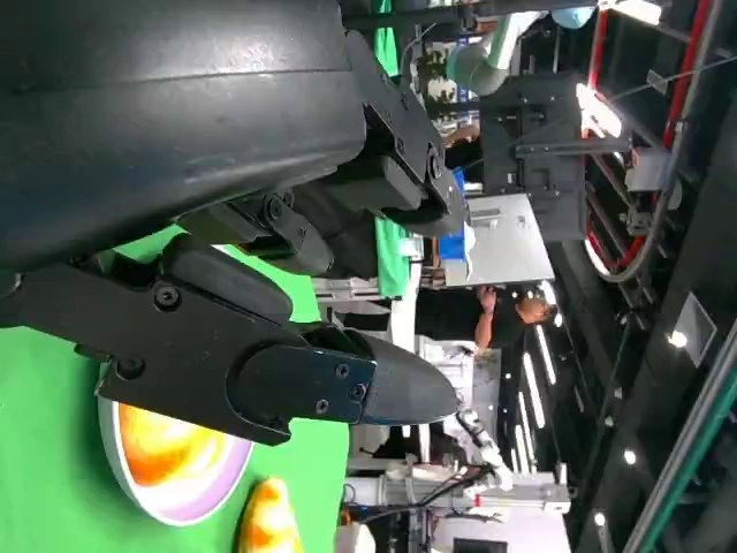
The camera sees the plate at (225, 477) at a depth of 0.36 m.
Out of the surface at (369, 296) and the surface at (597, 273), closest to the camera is the surface at (369, 296).
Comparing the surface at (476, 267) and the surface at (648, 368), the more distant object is the surface at (648, 368).
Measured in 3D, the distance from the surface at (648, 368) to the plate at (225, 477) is 5.01 m.
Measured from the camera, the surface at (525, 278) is 1.53 m away.
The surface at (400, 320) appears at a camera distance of 1.39 m.
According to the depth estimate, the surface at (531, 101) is 2.53 m from the camera.
